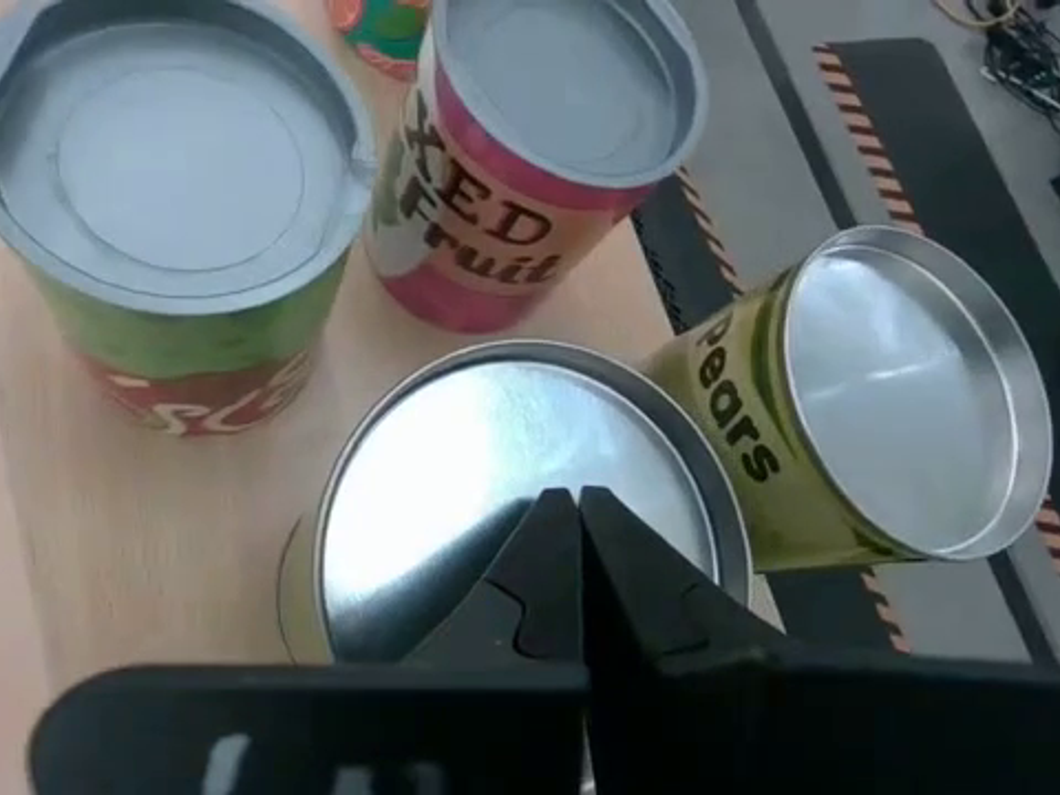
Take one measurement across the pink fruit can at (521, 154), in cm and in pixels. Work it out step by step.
Physical size: about 5.6 cm
Endpoints: (404, 117), (648, 194)
Size in pixels = sqrt((648 - 404)^2 + (194 - 117)^2) = 256 px
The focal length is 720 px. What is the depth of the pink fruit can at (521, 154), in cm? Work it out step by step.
Depth = focal length * physical size / size in pixels = 720 * 5.6 / 256 = 15.7 cm
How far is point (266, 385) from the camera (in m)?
0.159
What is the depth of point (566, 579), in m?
0.075
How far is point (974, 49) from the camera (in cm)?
205.2
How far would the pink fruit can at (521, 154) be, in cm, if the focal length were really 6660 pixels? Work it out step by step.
Depth = focal length * physical size / size in pixels = 6660 * 5.6 / 256 = 145.7 cm
